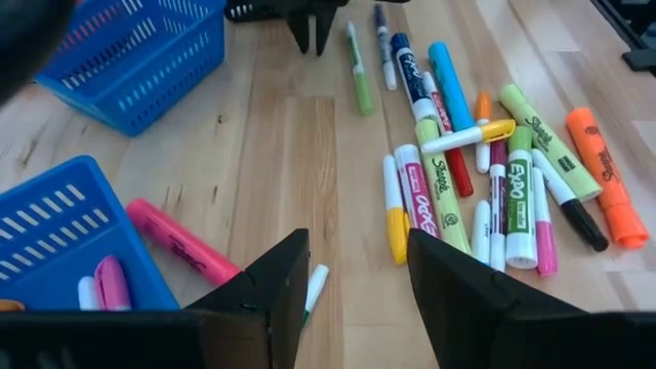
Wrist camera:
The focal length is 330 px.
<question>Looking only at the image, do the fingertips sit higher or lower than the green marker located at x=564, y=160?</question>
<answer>Lower.</answer>
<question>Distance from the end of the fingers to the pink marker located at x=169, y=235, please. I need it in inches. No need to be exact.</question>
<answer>6 in.</answer>
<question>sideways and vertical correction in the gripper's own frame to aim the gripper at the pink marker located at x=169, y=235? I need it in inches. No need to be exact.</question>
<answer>5 in left, 2 in down.</answer>
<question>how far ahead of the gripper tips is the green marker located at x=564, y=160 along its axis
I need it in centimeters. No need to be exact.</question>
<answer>15 cm.</answer>
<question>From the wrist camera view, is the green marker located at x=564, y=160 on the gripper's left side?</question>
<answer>No.</answer>
